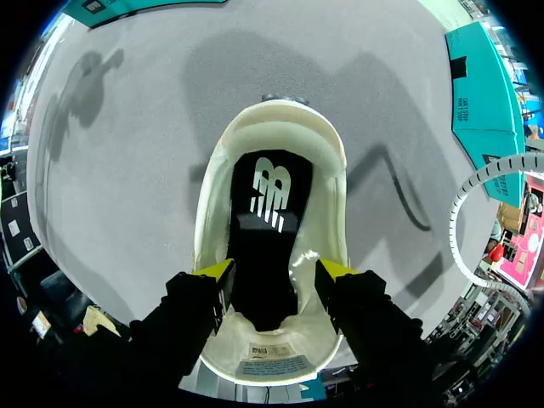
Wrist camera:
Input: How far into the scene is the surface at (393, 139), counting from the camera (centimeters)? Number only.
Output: 18.0
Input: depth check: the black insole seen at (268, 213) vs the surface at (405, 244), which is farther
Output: surface at (405, 244)
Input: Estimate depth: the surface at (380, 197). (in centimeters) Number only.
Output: 19.4
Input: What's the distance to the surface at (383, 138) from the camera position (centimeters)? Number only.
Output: 17.8
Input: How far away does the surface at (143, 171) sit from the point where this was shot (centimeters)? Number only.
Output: 16.3
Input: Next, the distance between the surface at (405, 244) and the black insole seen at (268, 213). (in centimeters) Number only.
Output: 22.1
